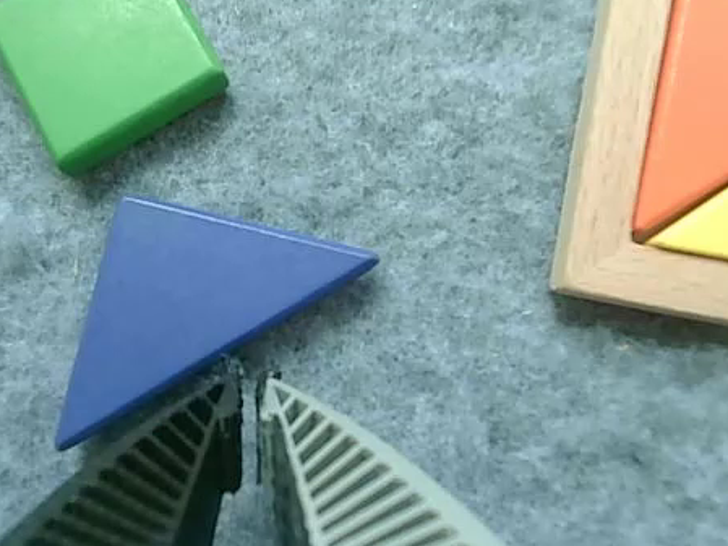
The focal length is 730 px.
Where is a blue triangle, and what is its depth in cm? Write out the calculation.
Position in the image: (193, 281)
Endpoints: (125, 198), (219, 355)
Apparent size = √((219 - 125)² + (355 - 198)²) = 183 px
True size ≈ 3.3 cm
Distance = focal length × true size / apparent size = 730 × 3.3 / 183 = 13.2 cm
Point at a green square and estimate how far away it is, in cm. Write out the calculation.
Position in the image: (107, 54)
Endpoints: (23, 96), (186, 2)
Apparent size = √((186 - 23)² + (96 - 2)²) = 188 px
True size ≈ 3.4 cm
Distance = focal length × true size / apparent size = 730 × 3.4 / 188 = 13.2 cm
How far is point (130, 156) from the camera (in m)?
0.14
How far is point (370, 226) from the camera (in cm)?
13.5
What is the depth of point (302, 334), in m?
0.13
